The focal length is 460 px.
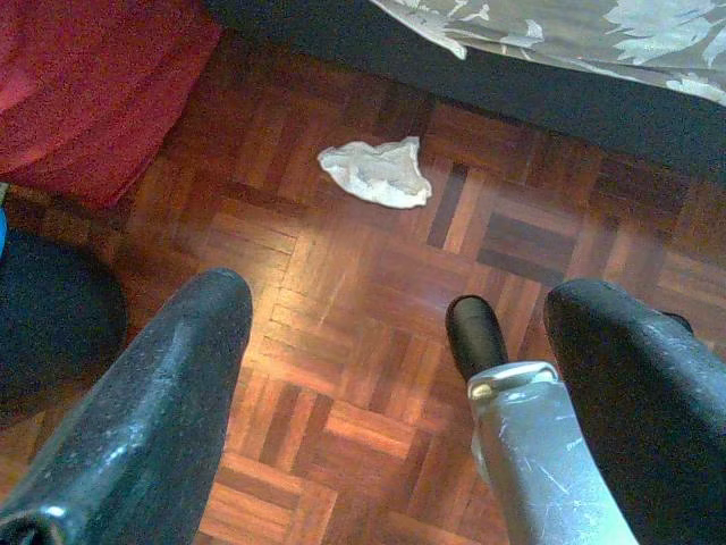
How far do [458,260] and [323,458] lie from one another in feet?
1.17

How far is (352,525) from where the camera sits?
68.5 cm

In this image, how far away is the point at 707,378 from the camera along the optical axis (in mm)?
62

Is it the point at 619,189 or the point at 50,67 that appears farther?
the point at 619,189

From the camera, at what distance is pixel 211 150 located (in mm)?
700

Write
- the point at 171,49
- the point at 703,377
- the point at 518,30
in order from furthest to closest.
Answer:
the point at 171,49 > the point at 518,30 > the point at 703,377

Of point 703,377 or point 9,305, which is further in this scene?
point 9,305

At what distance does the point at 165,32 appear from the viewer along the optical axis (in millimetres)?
586

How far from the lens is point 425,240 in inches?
26.75

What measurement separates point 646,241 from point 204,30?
701 millimetres

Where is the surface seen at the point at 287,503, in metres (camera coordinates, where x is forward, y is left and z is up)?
(0.691, 0.119, -0.351)

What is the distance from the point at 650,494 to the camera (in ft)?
0.22

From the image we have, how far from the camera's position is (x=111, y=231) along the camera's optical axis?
0.71 meters

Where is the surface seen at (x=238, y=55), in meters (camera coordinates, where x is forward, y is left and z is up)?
(0.698, 0.195, 0.327)

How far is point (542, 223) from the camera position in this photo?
67.1 centimetres

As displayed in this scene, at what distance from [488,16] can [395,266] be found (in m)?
0.35

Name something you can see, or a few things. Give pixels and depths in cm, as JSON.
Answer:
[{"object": "crumpled white tissue", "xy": [379, 173], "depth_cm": 66.9}, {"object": "parquet floor", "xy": [374, 284], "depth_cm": 68.3}]

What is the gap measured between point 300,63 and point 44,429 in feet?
2.19
